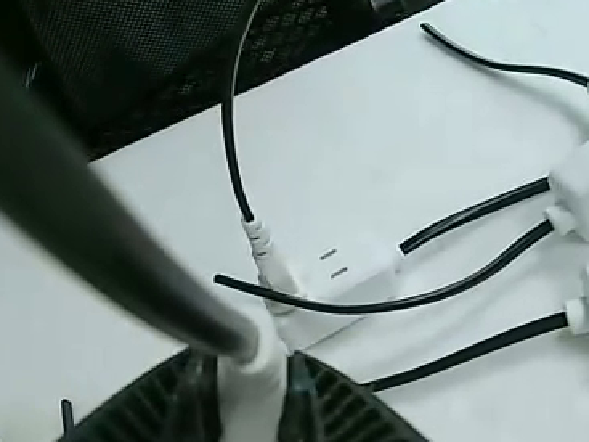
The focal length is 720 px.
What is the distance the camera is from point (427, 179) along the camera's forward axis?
331 millimetres

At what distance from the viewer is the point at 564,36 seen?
36.6 centimetres

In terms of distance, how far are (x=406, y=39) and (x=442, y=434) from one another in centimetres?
25.6

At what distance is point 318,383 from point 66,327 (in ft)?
0.863

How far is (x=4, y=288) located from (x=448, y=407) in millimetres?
271

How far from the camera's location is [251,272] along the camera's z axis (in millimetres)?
332

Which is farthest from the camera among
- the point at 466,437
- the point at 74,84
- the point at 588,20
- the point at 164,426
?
the point at 74,84

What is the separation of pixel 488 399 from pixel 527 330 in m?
0.027

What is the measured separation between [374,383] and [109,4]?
548mm

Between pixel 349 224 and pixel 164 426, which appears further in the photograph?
pixel 349 224

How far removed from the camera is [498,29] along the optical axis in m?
0.393

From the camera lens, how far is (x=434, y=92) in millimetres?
377

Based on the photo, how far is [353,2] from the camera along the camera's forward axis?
72.5cm

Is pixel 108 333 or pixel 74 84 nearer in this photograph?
pixel 108 333

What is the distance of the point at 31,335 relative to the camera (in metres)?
0.364

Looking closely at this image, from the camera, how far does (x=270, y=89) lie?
1.467 ft

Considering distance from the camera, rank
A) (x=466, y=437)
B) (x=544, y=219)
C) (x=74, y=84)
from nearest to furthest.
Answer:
(x=466, y=437), (x=544, y=219), (x=74, y=84)

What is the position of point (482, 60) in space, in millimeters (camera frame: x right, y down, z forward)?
(94, -80, 370)

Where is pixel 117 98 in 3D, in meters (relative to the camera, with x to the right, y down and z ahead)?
(-0.184, -0.127, 0.760)

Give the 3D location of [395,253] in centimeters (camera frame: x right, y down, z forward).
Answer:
(4.0, 1.3, 28.4)

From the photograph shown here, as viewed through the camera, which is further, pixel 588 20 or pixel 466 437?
pixel 588 20

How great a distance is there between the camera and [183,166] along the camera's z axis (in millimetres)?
423

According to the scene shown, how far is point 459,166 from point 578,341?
11.0 centimetres
